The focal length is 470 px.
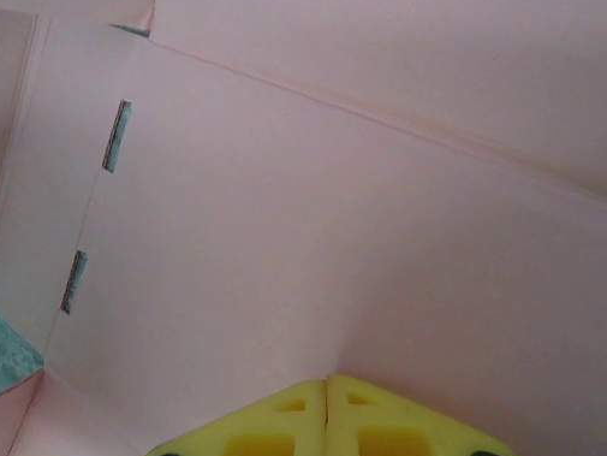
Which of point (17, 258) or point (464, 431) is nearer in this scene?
point (464, 431)

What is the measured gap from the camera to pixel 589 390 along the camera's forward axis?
7.3cm

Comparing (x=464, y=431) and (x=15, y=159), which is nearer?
(x=464, y=431)

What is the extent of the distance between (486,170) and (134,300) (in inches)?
3.66

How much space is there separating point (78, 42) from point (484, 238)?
123 millimetres

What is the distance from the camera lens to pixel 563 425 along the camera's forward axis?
0.075 meters

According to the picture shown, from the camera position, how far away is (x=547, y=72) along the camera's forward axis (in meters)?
0.076

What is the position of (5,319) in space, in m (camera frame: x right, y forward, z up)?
(-0.098, 0.157, -0.030)

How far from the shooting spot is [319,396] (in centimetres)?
8.2

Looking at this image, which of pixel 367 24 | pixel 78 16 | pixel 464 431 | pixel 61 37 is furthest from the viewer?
pixel 61 37

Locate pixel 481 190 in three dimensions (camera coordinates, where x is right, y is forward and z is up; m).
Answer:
(0.031, 0.081, 0.007)

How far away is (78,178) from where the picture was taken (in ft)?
0.447

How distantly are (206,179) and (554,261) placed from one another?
76mm

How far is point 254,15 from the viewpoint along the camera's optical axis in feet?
0.344

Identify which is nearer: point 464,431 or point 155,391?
point 464,431

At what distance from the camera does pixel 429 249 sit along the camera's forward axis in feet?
0.281

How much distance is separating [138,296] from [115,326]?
1.3 centimetres

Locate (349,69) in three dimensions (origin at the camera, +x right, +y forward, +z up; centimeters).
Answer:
(0.9, 9.4, 3.2)

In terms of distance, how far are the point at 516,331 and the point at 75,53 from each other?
13.5 centimetres

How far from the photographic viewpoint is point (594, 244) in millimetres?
73

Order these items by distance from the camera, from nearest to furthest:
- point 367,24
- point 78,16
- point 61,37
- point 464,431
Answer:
point 464,431 < point 367,24 < point 78,16 < point 61,37

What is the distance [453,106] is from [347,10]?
3.0cm

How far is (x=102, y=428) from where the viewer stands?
131 millimetres
